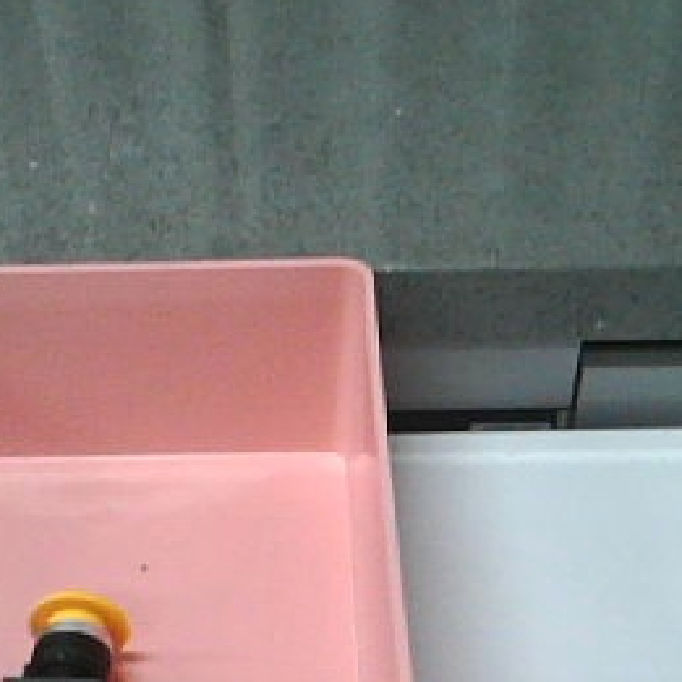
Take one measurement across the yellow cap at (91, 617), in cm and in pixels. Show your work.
Physical span ≈ 3.7 cm
Endpoints: (34, 607), (129, 625)
Apparent span = sqrt((129 - 34)^2 + (625 - 607)^2) = 97 px
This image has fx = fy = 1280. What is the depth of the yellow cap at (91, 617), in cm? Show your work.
Distance from the camera = focal length * physical span / apparent span = 1280 * 3.7 / 97 = 48.8 cm
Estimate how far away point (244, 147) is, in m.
0.653
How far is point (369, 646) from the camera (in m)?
0.462
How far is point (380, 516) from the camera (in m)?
0.431
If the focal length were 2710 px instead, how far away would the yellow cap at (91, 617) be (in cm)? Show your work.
Distance from the camera = focal length * physical span / apparent span = 2710 * 3.7 / 97 = 103.4 cm
